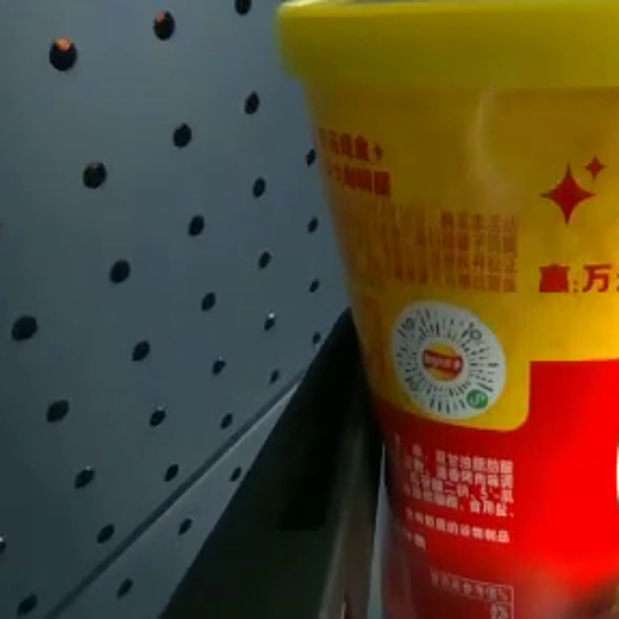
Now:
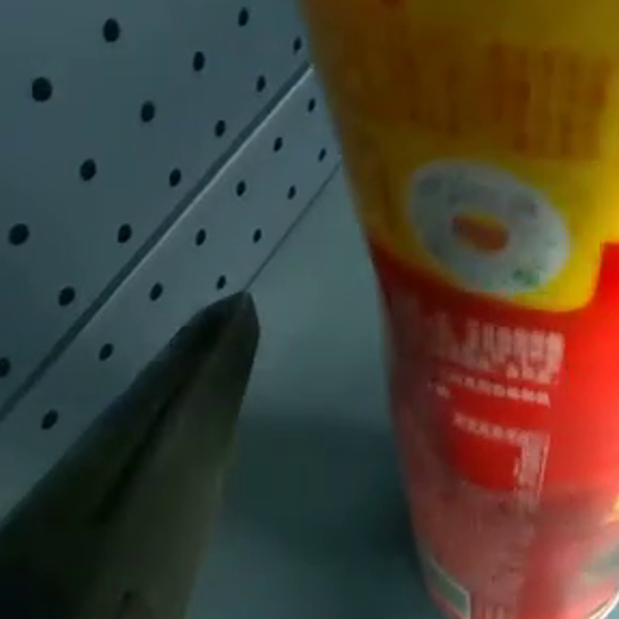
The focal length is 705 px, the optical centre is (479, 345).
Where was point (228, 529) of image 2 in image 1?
out of view
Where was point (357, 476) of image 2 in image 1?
out of view
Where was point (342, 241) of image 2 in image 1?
hidden
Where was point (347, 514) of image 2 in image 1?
out of view
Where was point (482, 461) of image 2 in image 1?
on the gripper
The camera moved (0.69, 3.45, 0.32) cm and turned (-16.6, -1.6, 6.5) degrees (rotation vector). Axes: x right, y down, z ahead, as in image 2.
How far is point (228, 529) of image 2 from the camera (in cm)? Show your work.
Same point in image 1: out of view, so can't triangulate
Depth ≈ 23.0 cm
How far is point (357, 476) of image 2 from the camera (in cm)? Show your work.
Same point in image 1: out of view, so can't triangulate
Depth ≈ 24.2 cm
